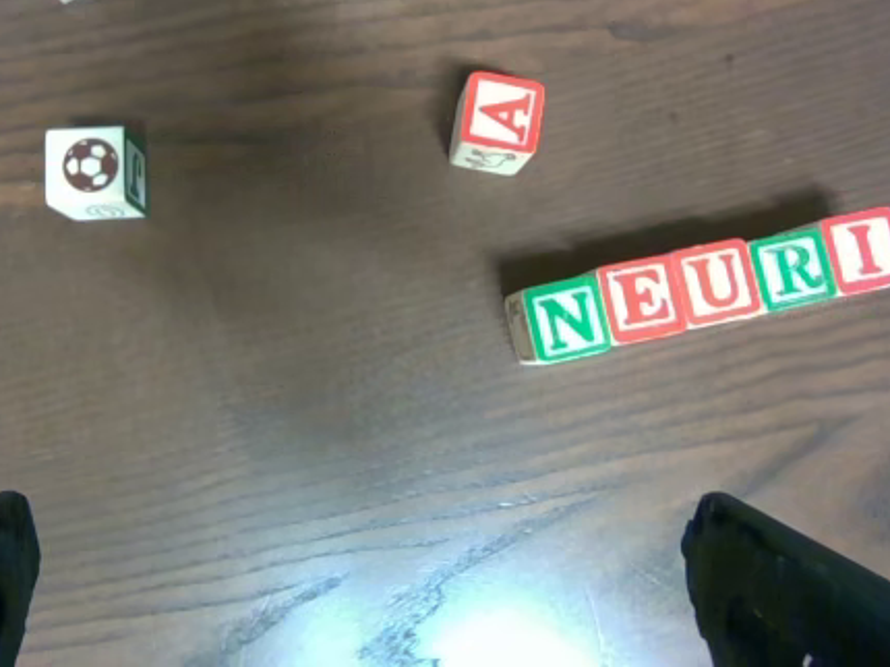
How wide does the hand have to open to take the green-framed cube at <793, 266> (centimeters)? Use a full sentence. The estimated width of the green-framed cube at <793, 266> is 2.8 centimeters.
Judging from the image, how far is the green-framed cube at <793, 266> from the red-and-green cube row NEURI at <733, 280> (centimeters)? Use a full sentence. The actual distance between the green-framed cube at <793, 266> and the red-and-green cube row NEURI at <733, 280> is close to 2.4 centimeters.
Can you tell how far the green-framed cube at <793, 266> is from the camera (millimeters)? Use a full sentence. The green-framed cube at <793, 266> is at a depth of 257 millimeters.
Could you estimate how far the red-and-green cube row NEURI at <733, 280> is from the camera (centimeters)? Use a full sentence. The estimated depth of the red-and-green cube row NEURI at <733, 280> from the camera is 25.7 centimeters.
